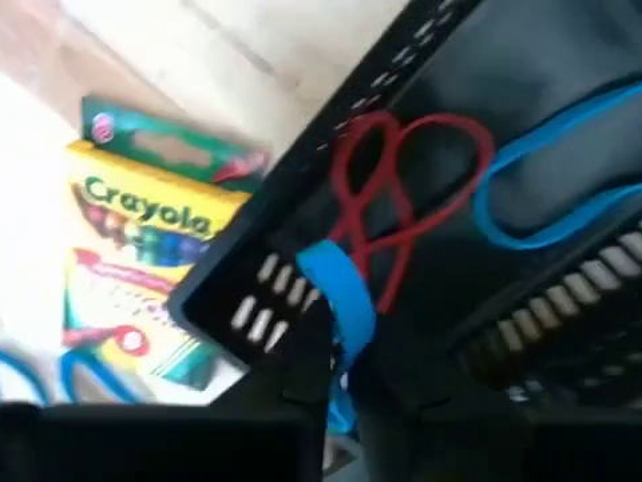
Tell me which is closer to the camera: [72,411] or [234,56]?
[72,411]

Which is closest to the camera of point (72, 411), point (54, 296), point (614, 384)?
point (72, 411)

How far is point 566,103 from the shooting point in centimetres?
13.6

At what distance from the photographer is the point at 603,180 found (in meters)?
0.144

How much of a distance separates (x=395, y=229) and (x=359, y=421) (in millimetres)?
81

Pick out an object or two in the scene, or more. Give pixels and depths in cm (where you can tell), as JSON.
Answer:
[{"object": "blue rubber band", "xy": [339, 311]}, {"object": "red band", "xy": [404, 181]}, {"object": "crayon box", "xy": [142, 261], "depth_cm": 16.8}, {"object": "black bin", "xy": [510, 255], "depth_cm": 15.7}]

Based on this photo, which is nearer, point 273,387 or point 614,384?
point 273,387

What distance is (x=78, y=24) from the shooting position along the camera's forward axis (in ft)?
0.468

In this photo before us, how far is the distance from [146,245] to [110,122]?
0.048 metres

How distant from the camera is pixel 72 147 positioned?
6.10 inches

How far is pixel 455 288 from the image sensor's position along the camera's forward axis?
165mm

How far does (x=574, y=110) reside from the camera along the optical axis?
0.441 feet

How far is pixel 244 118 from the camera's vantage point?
0.493 ft

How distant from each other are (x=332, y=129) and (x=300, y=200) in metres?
0.061

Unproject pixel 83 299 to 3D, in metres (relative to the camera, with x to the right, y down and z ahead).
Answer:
(-0.103, 0.025, 0.181)

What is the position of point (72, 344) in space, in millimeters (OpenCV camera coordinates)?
(-116, 48, 194)

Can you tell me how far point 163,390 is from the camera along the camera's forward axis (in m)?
0.214

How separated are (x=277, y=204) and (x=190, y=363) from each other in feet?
0.373
